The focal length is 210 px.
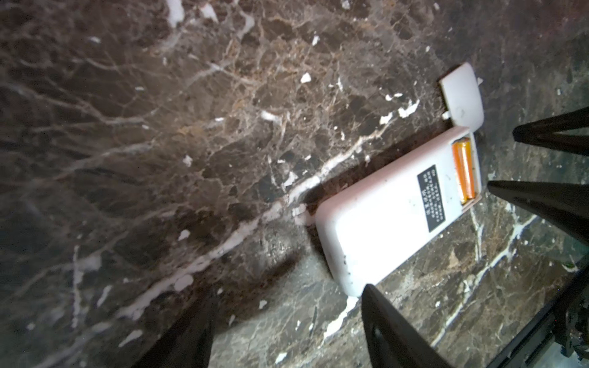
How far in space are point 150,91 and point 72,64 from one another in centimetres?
2.5

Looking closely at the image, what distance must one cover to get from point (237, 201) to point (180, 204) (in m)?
0.03

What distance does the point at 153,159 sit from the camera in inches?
3.44

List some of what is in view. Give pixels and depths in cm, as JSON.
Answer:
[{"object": "loose battery cover", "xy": [462, 95], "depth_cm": 15.4}]

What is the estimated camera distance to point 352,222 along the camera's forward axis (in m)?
0.11

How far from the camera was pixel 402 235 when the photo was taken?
0.12m

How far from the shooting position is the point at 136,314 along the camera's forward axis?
0.09 meters

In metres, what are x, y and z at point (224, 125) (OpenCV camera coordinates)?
(-0.030, -0.023, 0.097)

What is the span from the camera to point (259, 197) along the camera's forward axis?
0.11 metres

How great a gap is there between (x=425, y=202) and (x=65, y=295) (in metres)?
0.18

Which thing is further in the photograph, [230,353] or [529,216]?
[529,216]

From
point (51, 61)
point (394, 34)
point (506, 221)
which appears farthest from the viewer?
point (506, 221)

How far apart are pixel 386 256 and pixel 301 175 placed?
0.07 metres

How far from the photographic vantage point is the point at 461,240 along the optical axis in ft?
0.57

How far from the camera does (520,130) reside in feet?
0.55

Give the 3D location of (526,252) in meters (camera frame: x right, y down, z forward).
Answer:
(0.256, 0.075, 0.221)

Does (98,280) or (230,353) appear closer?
(98,280)

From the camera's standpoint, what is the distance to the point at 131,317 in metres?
0.09
